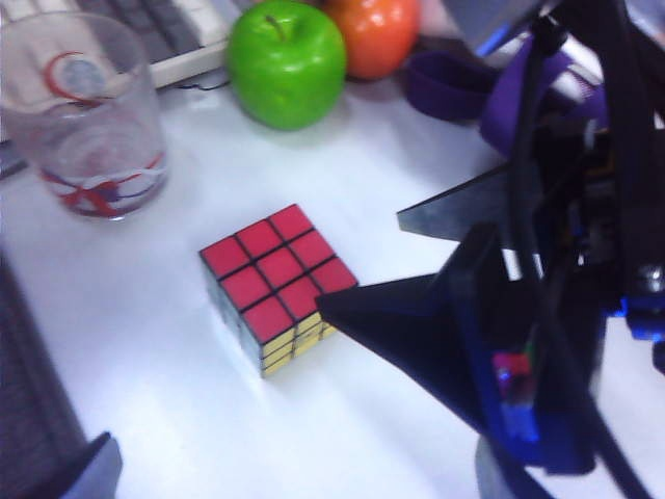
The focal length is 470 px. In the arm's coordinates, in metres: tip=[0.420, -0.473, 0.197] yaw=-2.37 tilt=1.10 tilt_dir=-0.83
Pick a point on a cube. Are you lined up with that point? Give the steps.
Cube: at (266, 270)
Spot straight below the gripper: below the picture
Offset right in the picture ≈ -0.020 m
Offset up in the picture ≈ 0.095 m
Picture right, in the arm's axes = (cos(yaw), sin(yaw)) = (cos(-2.37), sin(-2.37)) = (-0.717, -0.697)
Picture up, in the arm's axes = (-sin(yaw), cos(yaw)) = (0.697, -0.717)
Move = offset right × picture right + offset up × picture up = -0.020 × (-0.717, -0.697) + 0.095 × (0.697, -0.717) = (0.081, -0.054) m
Target = tip + move = (0.420, -0.473) + (0.081, -0.054) = (0.501, -0.527) m
Length of the move = √(0.081² + (-0.054)²) = 0.097 m
Lined up (within 0.02 m)? 0.097 ≥ 0.02, so no
